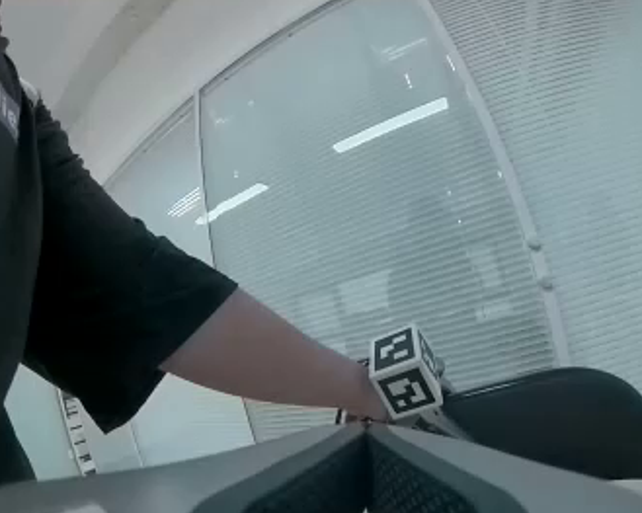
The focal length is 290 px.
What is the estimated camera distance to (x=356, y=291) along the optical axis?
89.4cm

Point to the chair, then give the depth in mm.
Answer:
(586,416), 257 mm

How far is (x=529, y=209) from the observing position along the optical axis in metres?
0.663

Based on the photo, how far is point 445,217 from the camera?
0.780 m

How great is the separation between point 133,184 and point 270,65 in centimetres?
113.9

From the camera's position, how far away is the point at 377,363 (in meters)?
0.322

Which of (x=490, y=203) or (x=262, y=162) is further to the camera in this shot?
(x=262, y=162)

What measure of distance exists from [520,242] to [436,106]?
1.632 feet

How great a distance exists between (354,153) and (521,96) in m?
0.556

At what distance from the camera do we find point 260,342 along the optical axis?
28.0 centimetres

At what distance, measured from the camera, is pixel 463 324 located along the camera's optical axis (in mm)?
722

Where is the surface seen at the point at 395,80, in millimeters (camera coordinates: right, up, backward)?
(232, 605, -911)

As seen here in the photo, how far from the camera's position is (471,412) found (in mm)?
331

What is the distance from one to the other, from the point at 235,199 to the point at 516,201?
3.357ft

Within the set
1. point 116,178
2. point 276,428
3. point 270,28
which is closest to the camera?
point 276,428

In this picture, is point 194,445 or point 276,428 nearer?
point 276,428

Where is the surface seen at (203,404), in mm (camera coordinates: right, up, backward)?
(-567, -675, -1261)

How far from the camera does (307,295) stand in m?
0.982
